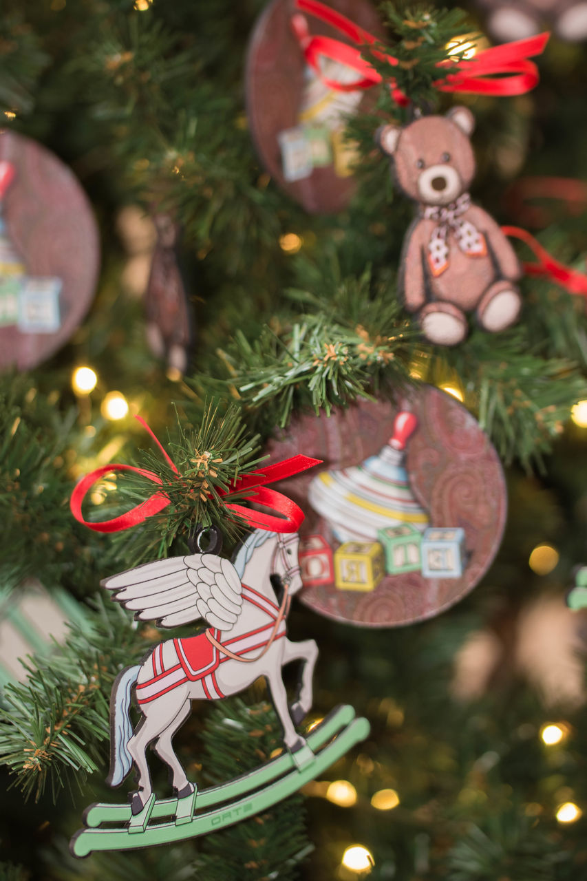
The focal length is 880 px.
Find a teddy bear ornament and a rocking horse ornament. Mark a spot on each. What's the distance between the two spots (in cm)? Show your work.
Teddy bear ornament: pixel (449, 232), depth ≈ 32.8 cm
Rocking horse ornament: pixel (212, 677), depth ≈ 28.9 cm
Gap in the image plane ≈ 17.7 cm
Depth gap = 32.8 - 28.9 = 3.9 cm
Distance = √(gap in the image plane² + depth gap²) = √(17.7² + 3.9²) = 18.1 cm
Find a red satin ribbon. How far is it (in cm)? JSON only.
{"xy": [239, 486], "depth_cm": 29.5}
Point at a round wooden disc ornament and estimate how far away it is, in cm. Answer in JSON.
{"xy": [394, 507], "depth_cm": 32.2}
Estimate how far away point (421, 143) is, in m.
0.32
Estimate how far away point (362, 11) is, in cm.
39.3
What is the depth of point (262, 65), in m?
0.38
